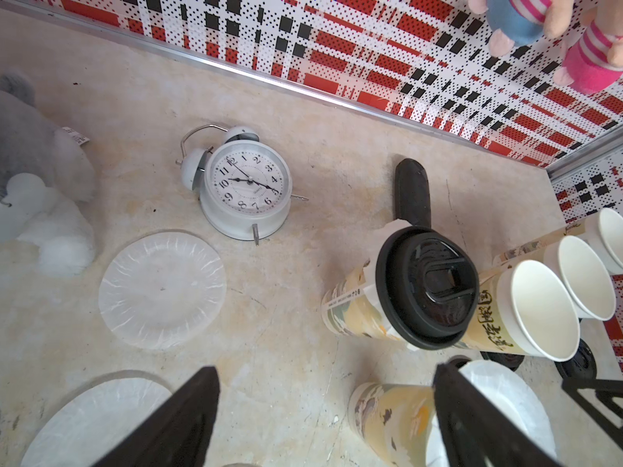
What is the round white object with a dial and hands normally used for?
Telling time and waking people up
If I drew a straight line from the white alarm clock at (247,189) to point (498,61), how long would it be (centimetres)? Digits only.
50.7
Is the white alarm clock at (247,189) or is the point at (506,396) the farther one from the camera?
white alarm clock
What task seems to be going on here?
The gripper seems to be handling or arranging paper cups and their lids on the table.
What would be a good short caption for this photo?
Gripper above a cluttered tabletop
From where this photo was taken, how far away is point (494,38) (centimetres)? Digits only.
33.2
